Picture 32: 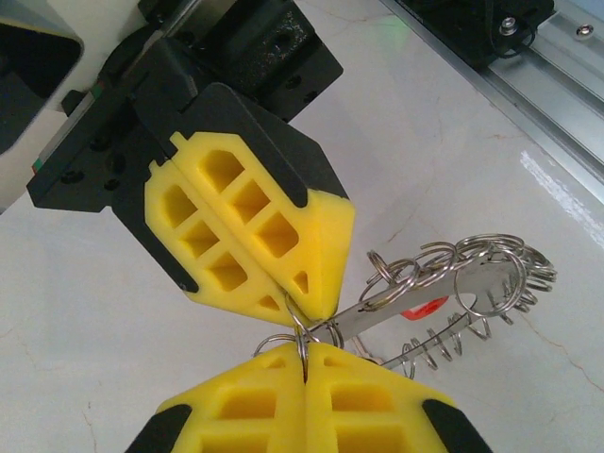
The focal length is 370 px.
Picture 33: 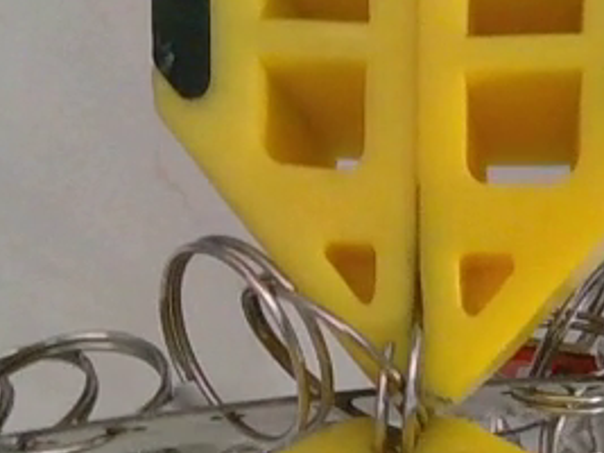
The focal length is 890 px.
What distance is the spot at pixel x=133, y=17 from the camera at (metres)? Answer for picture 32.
0.106
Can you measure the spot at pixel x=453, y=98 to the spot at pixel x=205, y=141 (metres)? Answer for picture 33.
0.025
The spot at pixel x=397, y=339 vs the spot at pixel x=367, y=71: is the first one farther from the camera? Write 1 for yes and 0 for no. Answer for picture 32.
0
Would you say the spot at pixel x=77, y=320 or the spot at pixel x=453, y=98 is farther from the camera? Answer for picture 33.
spot at pixel x=77, y=320
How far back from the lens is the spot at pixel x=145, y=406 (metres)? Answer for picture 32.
0.347
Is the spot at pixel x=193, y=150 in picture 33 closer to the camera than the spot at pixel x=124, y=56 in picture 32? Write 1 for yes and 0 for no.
1
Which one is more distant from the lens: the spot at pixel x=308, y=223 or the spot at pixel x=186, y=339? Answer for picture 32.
spot at pixel x=186, y=339
